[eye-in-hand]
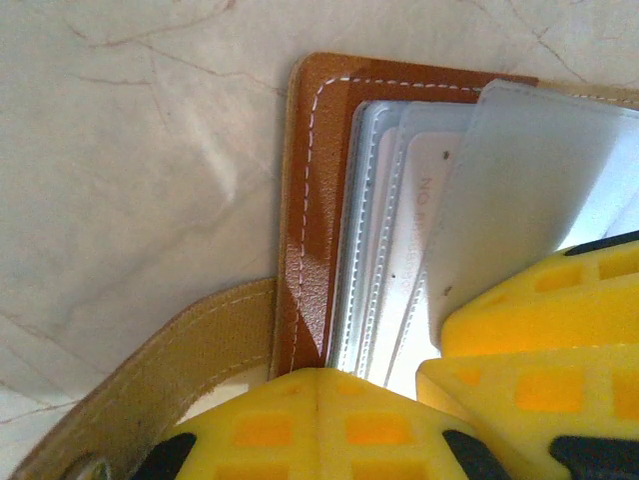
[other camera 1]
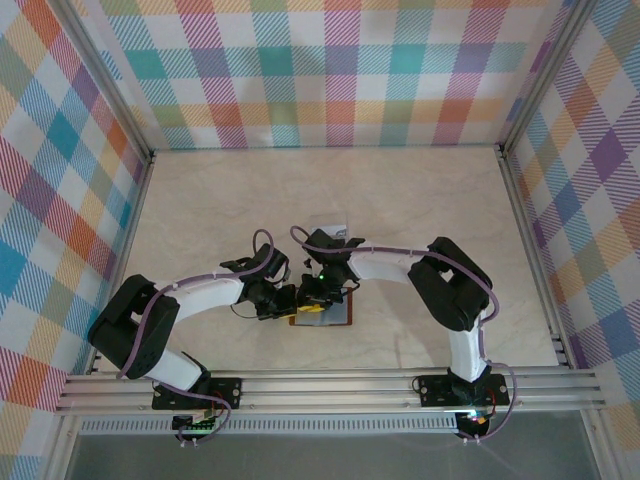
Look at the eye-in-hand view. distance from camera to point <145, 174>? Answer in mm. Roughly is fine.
61mm
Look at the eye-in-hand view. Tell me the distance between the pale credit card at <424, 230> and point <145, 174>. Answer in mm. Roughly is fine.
56mm
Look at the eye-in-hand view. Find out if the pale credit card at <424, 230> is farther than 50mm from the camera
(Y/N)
Y
